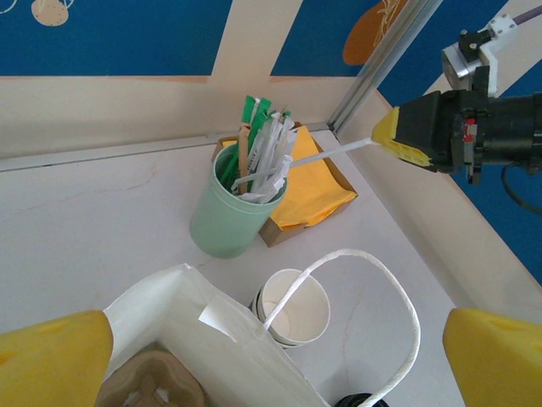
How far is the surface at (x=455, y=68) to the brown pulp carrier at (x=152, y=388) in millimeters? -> roughly 477 mm
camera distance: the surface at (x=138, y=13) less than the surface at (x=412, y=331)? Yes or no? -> yes
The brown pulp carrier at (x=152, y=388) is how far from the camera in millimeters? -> roughly 393 mm
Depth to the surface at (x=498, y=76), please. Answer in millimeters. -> roughly 588 mm
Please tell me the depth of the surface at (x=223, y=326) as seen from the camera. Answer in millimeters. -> roughly 251 mm
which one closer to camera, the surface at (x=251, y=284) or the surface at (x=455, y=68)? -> the surface at (x=455, y=68)
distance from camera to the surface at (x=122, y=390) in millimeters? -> roughly 355 mm
